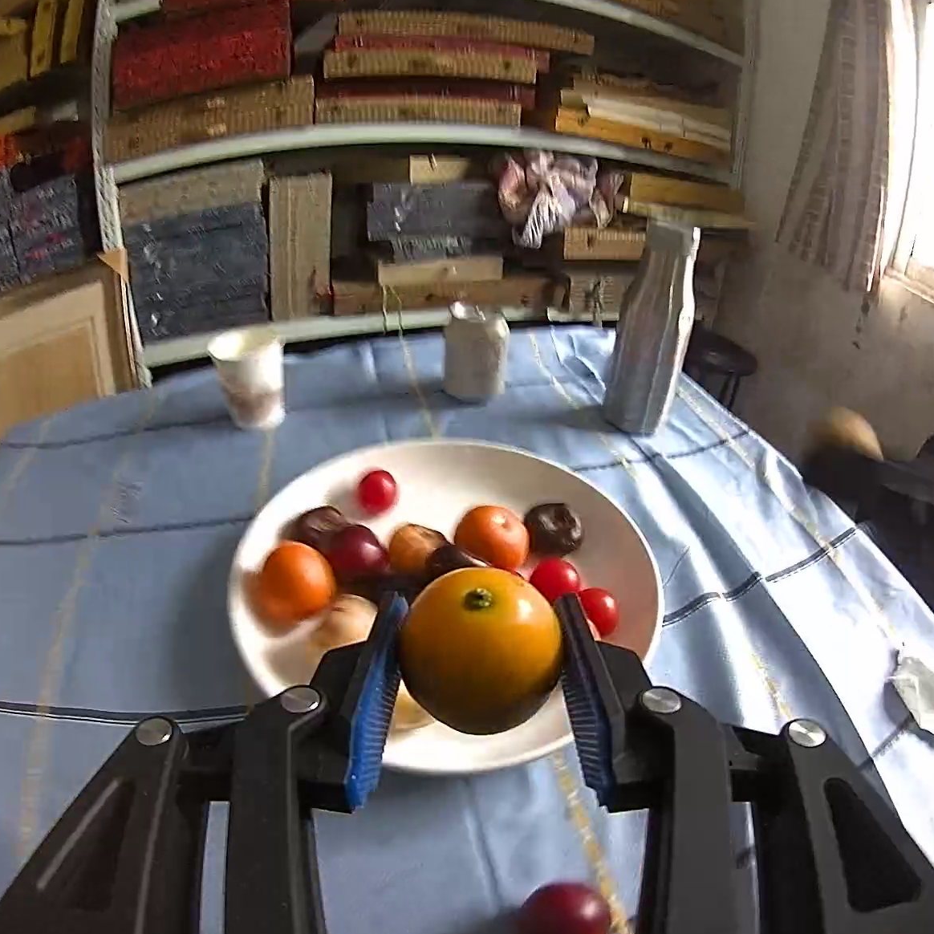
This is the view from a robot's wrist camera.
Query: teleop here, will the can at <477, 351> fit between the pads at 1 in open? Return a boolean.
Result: false
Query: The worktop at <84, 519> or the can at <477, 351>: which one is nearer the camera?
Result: The worktop is in front.
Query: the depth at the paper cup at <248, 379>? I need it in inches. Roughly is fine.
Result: Roughly 16 in.
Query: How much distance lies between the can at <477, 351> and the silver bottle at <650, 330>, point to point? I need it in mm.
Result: Roughly 167 mm in a straight line.
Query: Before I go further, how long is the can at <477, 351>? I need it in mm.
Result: Approximately 97 mm.
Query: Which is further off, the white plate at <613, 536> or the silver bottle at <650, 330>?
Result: It's the silver bottle.
